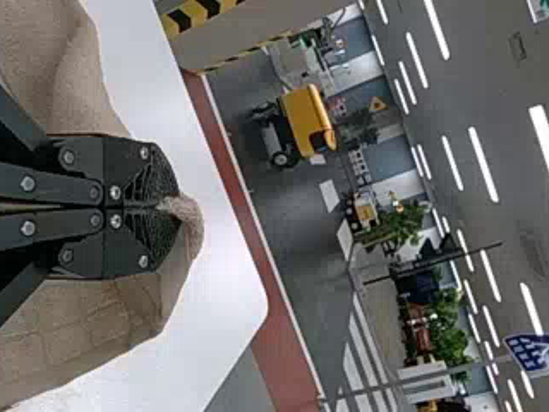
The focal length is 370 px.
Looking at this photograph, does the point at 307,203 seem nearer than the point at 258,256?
No

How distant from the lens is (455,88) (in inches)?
233.66

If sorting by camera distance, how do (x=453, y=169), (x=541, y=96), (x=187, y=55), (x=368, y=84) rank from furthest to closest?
(x=368, y=84), (x=453, y=169), (x=541, y=96), (x=187, y=55)

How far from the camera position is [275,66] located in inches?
260.04

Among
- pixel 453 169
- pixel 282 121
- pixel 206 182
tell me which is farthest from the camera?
pixel 453 169

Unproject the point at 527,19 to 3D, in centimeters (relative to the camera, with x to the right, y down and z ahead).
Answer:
(219.7, -162.1, 302.7)

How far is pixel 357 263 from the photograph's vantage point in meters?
7.568

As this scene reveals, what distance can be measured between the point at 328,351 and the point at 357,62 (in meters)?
11.800

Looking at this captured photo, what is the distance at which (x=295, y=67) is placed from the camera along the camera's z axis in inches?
272.80

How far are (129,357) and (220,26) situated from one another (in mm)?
2333

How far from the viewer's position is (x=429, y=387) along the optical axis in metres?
6.385

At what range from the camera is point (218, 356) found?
1.569ft

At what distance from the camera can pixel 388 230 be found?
8.567m

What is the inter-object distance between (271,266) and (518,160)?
3.407 metres

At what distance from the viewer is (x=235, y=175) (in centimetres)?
308.4

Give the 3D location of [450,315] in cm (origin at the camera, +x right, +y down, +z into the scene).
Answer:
(583.5, 362.0, 1187.7)

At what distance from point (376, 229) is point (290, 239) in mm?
5255

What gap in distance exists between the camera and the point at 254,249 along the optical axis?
9.594 ft

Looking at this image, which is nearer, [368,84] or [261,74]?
[261,74]

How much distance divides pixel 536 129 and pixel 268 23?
114.82 inches

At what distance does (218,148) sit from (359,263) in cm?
556.3

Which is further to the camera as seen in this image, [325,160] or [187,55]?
[325,160]

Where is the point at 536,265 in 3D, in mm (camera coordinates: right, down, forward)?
(3580, 813, 4784)
